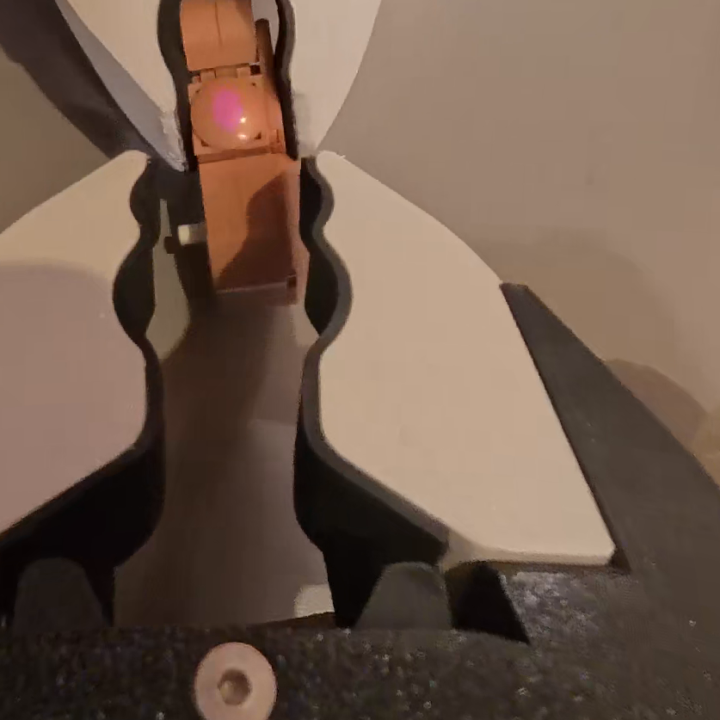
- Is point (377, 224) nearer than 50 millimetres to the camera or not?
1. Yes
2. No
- 2.
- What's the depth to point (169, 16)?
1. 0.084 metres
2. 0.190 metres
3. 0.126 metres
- 3.
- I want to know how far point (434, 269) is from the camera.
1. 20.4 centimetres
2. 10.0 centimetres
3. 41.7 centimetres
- 2.
